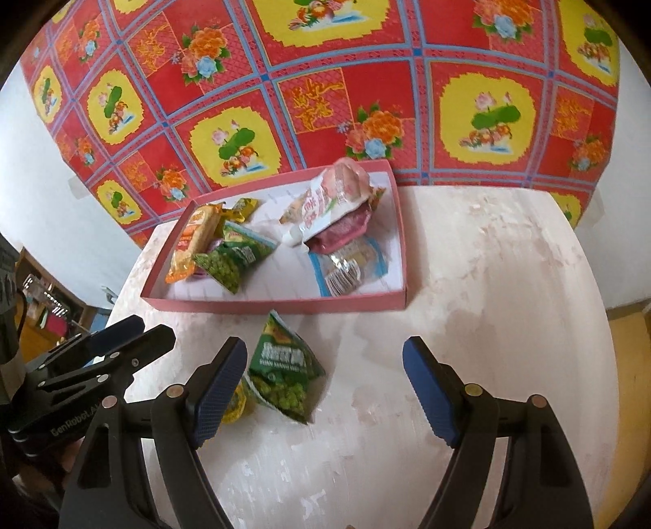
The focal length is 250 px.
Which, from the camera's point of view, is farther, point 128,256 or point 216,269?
point 128,256

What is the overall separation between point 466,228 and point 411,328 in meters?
0.119

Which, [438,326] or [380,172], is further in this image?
[380,172]

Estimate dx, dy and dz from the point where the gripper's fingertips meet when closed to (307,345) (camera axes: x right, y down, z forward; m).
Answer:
(-0.015, 0.016, 0.044)

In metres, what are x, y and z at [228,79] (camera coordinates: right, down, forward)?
(-0.101, -0.199, 0.186)

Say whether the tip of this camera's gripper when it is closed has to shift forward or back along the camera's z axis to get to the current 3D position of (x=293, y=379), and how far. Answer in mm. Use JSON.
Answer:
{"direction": "forward", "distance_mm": 20}

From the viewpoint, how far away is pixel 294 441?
0.482 ft

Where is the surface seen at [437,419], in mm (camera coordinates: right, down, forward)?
(38, 51, 70)

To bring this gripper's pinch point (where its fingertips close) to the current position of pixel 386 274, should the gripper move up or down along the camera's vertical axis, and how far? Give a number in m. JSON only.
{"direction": "up", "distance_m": 0.035}

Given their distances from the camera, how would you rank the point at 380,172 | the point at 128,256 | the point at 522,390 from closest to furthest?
the point at 522,390 → the point at 380,172 → the point at 128,256

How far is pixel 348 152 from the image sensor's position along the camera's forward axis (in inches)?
10.08

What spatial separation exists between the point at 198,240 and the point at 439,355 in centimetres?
25.3

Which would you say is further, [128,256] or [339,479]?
[128,256]

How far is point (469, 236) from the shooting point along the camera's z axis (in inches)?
8.19

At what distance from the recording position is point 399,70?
16.7cm

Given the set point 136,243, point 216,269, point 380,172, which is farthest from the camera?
point 136,243

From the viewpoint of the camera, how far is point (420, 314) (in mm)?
181

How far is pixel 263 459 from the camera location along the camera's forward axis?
0.464ft

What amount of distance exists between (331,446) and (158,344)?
0.437ft

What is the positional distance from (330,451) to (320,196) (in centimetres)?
20.2

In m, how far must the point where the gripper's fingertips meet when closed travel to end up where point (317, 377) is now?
0.059

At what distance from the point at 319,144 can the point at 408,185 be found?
0.374 feet

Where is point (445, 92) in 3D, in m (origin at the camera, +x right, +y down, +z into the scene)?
(0.114, -0.173, 0.174)

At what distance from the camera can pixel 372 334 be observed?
0.182m

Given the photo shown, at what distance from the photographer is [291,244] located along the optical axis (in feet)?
0.807

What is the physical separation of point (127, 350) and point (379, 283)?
192mm

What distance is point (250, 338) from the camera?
0.205 meters
